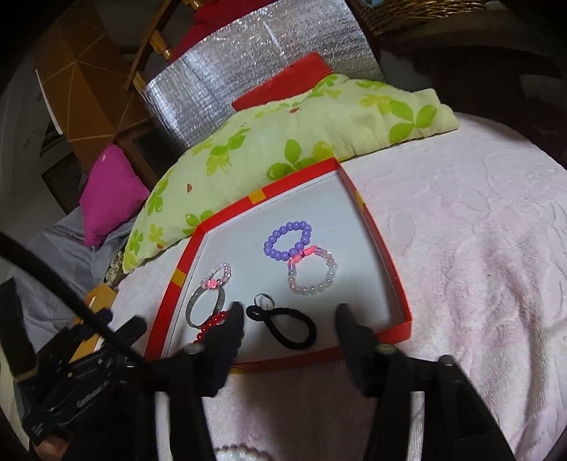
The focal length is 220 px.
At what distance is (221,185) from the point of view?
381 mm

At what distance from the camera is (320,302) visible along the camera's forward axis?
0.177m

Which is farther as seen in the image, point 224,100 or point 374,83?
point 224,100

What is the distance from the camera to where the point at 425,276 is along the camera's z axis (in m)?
0.150

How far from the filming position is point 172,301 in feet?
0.873

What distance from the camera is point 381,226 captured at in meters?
0.209

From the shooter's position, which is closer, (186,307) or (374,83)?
(186,307)

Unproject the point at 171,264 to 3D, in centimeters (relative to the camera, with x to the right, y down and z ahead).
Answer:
(-23.6, 3.1, 40.0)

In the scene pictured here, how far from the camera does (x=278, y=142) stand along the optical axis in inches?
13.17

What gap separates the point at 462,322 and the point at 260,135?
0.391 meters

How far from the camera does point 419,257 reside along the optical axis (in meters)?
0.164

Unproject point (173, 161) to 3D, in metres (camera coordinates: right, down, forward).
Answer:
(-0.581, -0.449, 0.944)

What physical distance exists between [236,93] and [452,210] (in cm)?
92.6

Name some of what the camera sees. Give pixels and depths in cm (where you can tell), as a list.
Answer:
- white bead strand (236,454)
- pale pink blanket (461,231): 15.6 cm
- black hair tie (284,325)

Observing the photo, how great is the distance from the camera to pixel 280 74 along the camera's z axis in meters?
0.646

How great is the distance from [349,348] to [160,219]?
0.492 meters

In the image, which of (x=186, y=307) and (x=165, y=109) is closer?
(x=186, y=307)

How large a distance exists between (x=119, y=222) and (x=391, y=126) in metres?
0.938
